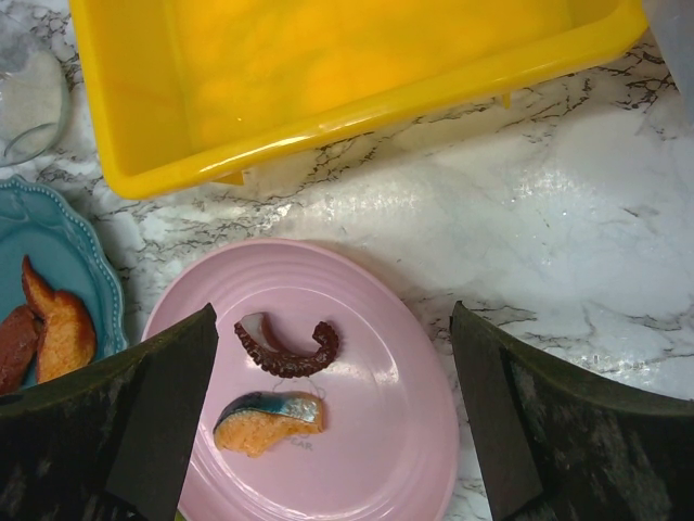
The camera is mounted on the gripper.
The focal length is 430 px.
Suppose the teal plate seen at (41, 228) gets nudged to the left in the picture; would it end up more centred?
no
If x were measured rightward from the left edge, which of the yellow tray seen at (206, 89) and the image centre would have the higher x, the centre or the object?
the centre
